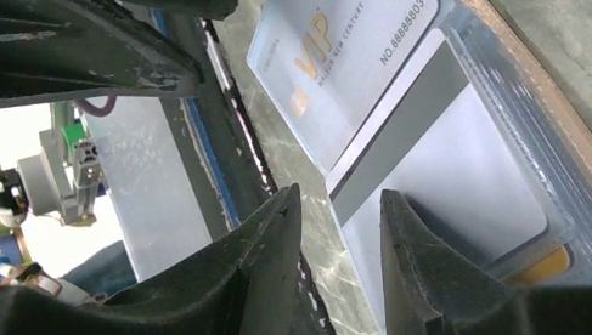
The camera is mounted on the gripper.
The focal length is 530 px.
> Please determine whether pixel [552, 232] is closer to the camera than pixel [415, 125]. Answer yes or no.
yes
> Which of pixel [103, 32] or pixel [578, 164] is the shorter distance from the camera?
pixel [578, 164]
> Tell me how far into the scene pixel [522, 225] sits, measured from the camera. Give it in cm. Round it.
11 cm
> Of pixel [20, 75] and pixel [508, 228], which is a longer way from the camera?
pixel [20, 75]
